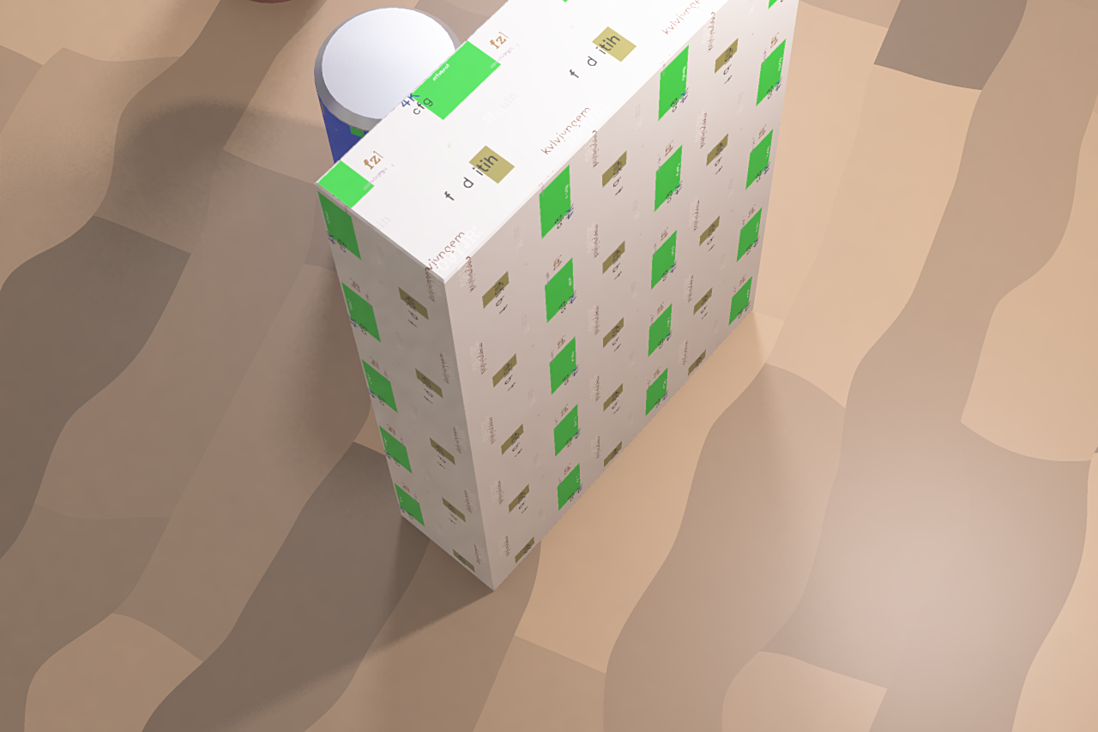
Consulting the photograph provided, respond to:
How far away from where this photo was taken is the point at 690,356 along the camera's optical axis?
860 millimetres

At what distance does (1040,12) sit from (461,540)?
41.6 cm

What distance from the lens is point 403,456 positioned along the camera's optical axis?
775 mm

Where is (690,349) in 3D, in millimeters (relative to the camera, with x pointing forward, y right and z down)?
(852, 63, -8)

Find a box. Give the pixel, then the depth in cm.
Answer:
[553, 249], 64.0 cm

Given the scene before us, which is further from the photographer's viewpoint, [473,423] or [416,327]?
[473,423]

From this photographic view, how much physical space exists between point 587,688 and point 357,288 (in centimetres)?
25.0

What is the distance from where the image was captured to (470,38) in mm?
623

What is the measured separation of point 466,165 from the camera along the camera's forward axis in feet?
1.97

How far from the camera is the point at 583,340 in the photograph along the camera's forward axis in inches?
28.54

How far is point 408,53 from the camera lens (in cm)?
81.9

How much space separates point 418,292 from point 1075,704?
37.4cm

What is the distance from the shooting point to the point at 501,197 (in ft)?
1.96

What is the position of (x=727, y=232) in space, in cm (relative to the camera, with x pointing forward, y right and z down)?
(78.9, 7.4, -5.5)

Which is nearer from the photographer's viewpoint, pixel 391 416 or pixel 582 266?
pixel 582 266

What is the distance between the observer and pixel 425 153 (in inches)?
23.77

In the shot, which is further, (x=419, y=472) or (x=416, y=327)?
(x=419, y=472)

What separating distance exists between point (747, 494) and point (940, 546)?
8.8cm
